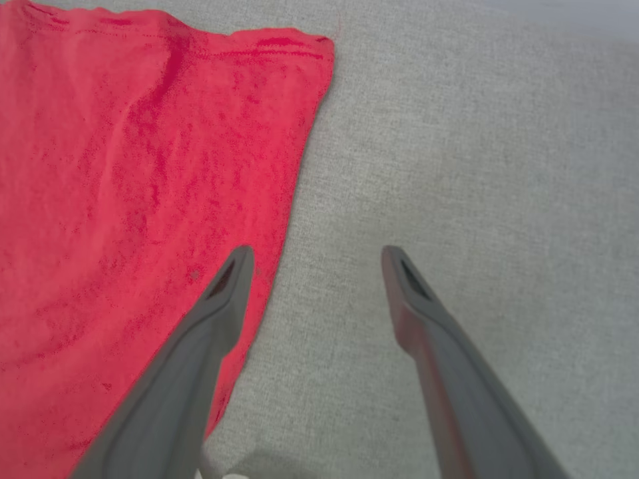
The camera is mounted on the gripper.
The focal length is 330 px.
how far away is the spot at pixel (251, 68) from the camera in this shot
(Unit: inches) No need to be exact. 9 in.
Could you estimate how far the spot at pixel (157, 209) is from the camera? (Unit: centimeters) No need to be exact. 21 cm.
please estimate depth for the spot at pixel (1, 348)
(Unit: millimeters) 202 mm.
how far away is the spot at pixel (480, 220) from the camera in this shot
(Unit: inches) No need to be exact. 8 in.
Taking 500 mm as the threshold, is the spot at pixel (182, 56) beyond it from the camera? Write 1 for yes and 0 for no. 0
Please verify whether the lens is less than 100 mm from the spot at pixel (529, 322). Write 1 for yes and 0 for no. 0
